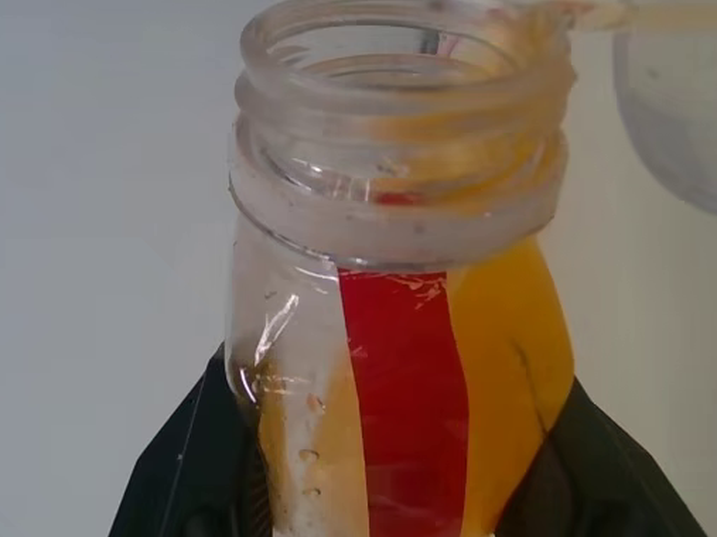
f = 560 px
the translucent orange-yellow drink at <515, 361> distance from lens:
6.5cm
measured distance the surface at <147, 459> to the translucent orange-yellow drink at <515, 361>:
4.4cm
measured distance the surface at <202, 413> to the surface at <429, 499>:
2.8cm
